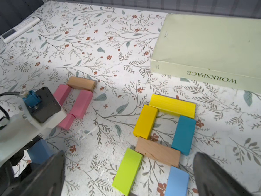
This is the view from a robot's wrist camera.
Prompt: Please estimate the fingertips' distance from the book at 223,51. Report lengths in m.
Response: approximately 0.321 m

